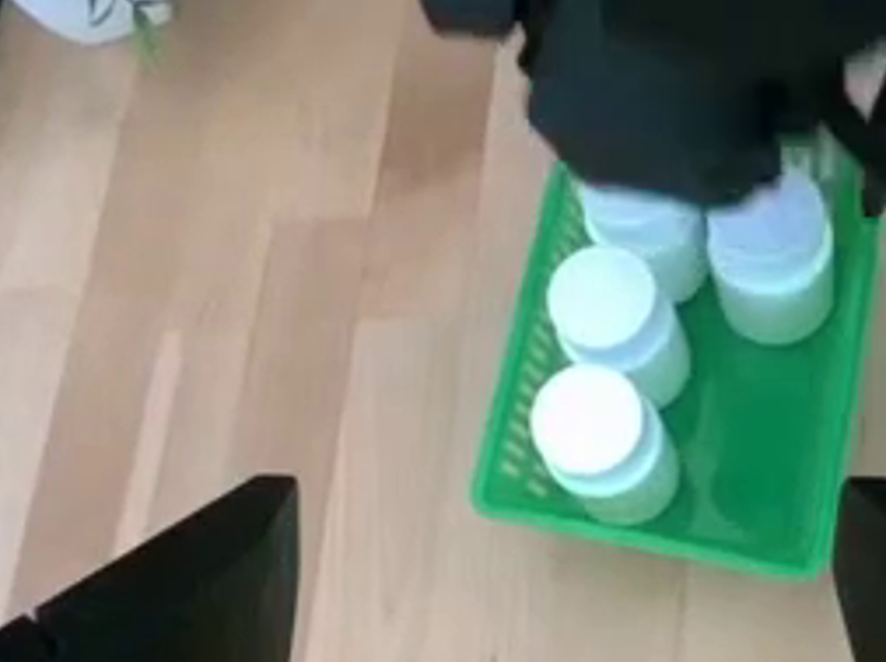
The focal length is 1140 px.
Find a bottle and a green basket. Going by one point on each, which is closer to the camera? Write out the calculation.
Bottle: pixel (600, 432), depth ≈ 35.2 cm
Green basket: pixel (761, 408), depth ≈ 41.0 cm
Depths: 35.2 < 41.0
Closer to the camera: bottle
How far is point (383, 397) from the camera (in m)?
0.463
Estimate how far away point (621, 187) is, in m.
0.255
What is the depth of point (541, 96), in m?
0.247
